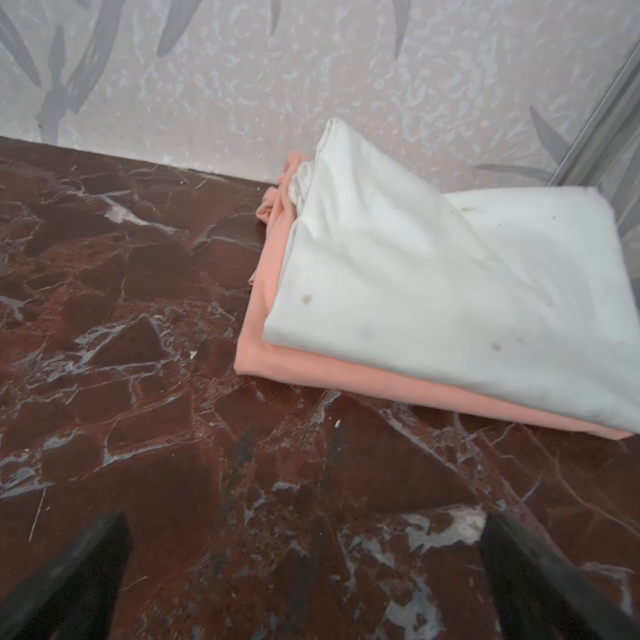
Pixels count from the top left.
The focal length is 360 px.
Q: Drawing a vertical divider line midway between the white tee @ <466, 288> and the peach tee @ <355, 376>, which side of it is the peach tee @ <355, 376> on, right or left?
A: left
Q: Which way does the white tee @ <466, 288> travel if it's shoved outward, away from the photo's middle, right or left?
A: right
